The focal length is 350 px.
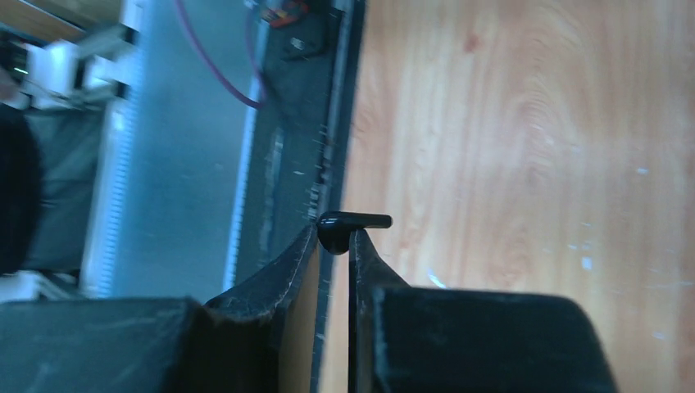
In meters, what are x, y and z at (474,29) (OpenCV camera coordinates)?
(0.114, -0.145, 0.305)

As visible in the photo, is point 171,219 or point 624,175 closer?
point 624,175

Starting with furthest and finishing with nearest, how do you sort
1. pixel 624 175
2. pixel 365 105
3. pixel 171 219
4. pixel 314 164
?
pixel 171 219
pixel 314 164
pixel 365 105
pixel 624 175

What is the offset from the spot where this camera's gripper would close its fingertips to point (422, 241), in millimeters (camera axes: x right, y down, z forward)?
(75, 24, 161)

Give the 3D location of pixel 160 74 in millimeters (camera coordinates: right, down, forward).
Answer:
(-325, -213, 618)

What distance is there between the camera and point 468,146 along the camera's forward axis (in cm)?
29.7

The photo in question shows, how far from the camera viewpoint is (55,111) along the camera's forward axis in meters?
0.834

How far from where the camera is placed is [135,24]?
700 mm

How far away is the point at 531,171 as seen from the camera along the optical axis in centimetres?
26.7

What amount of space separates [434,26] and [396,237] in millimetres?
200

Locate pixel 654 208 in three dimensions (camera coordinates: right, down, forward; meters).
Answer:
(0.199, 0.009, 0.224)

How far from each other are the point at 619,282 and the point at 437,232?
128 millimetres

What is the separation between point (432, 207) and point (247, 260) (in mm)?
241

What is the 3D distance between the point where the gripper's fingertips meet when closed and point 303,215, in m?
0.246

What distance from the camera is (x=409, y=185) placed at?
32.4cm

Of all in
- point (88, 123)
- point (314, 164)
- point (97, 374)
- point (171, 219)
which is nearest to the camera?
point (97, 374)

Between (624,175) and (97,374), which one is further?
(624,175)

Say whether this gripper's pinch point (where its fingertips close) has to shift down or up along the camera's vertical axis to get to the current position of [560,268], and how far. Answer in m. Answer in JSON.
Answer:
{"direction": "down", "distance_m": 0.035}

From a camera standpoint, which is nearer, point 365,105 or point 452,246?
point 452,246

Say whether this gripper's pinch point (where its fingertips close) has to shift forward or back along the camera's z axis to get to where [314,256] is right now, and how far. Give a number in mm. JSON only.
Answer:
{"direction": "back", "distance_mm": 34}

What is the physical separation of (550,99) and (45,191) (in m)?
1.057

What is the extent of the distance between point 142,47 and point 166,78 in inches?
5.39

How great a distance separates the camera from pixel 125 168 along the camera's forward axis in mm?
651

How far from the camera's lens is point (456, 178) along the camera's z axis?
0.982 ft

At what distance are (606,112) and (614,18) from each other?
0.225 ft

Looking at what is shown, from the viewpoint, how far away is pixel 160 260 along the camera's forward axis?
55.1 cm

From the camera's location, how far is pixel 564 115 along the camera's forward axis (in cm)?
25.8
